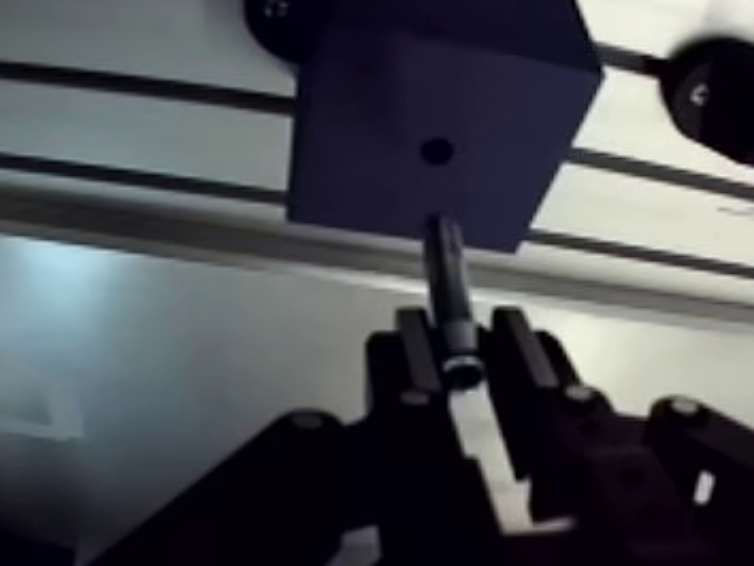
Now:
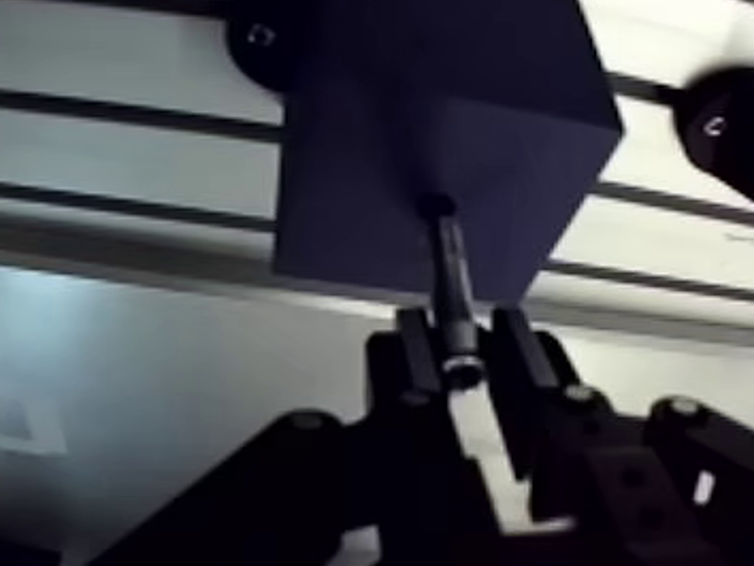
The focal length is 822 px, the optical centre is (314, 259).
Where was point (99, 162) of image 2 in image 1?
[124, 136]
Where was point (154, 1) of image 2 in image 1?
out of view
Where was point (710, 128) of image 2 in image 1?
[696, 96]
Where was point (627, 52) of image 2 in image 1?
[612, 24]
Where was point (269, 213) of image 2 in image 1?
[282, 184]
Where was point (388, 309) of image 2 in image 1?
[397, 282]
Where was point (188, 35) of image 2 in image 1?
[209, 9]
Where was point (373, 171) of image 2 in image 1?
[378, 115]
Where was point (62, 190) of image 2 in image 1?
[89, 164]
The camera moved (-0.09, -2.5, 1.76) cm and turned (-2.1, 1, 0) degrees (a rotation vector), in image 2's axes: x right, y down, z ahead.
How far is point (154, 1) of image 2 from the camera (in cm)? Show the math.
In image 1: out of view, so can't triangulate
Estimated depth: about 24.4 cm
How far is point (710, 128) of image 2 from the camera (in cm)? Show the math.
In image 1: (696, 96)
Lens distortion: too large to triangulate
Estimated depth: about 25.8 cm
